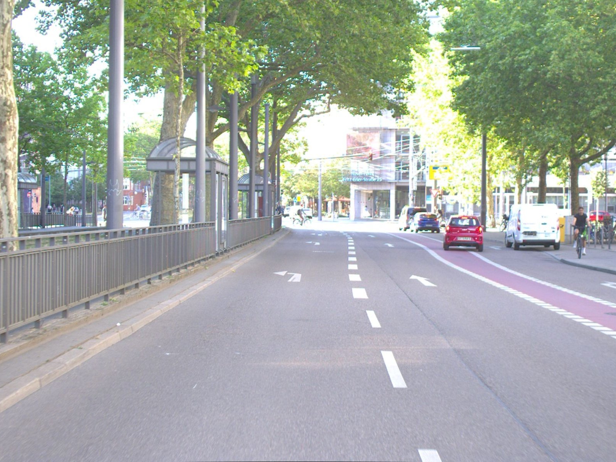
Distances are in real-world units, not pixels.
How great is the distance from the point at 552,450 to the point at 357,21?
120 feet

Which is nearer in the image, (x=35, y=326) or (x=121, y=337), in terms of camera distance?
(x=35, y=326)

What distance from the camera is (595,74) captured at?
59.3 m

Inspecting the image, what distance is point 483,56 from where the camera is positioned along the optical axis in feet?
222

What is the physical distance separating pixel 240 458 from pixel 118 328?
767cm

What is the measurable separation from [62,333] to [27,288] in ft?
5.54

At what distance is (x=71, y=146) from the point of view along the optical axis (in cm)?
7371

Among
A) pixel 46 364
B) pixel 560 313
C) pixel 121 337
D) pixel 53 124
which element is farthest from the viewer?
pixel 53 124

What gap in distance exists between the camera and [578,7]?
199ft

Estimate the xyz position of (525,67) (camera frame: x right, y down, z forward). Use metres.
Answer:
(10.76, -8.05, 65.47)

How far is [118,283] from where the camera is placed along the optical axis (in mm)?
17692

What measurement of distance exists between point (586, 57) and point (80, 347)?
48100mm

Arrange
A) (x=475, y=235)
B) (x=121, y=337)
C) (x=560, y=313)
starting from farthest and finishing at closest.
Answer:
(x=475, y=235) > (x=560, y=313) > (x=121, y=337)

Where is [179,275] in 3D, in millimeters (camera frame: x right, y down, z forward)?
(-2446, 849, 25120)

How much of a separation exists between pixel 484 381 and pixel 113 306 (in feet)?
22.8

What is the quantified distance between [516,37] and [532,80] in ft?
6.89

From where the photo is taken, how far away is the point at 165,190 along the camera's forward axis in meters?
40.5

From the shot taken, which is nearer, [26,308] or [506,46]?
[26,308]

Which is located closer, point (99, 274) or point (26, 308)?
point (26, 308)

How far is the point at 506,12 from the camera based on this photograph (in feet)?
205

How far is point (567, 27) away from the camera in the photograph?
190ft

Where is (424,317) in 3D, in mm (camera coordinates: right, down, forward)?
(1769, 1294, 20045)

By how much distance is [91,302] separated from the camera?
51.9ft
